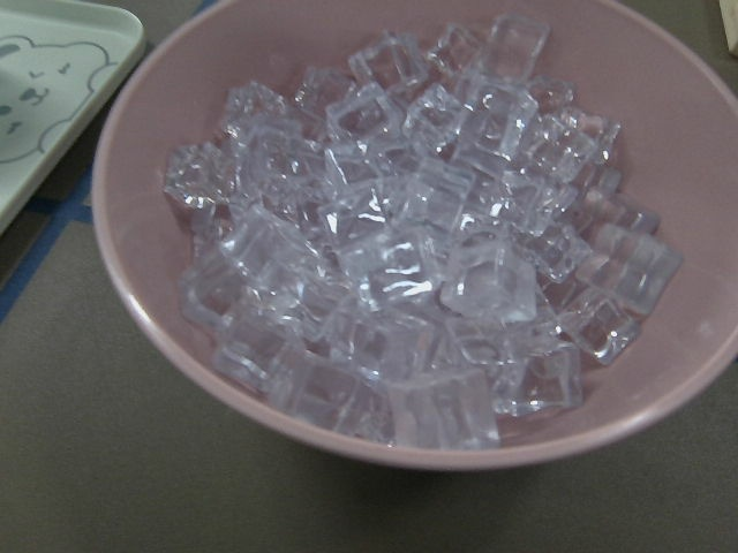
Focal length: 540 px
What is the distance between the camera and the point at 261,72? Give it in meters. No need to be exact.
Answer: 0.22 m
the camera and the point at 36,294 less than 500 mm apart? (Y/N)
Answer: Y
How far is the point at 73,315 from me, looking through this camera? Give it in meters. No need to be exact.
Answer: 0.25 m
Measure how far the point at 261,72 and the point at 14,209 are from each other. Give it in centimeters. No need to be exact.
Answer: 16 cm
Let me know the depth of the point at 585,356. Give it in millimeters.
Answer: 191 mm
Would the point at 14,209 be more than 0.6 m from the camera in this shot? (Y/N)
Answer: N
